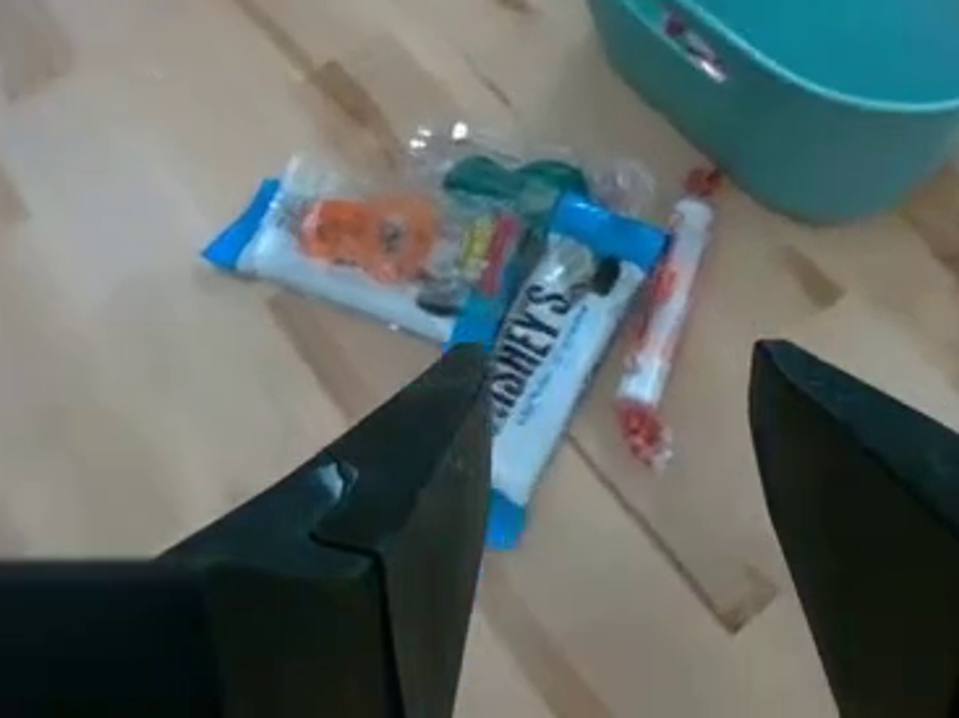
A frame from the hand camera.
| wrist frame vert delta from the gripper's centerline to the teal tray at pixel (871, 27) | up: 2 cm |
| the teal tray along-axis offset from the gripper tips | 19 cm |
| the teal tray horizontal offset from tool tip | right: 9 cm |
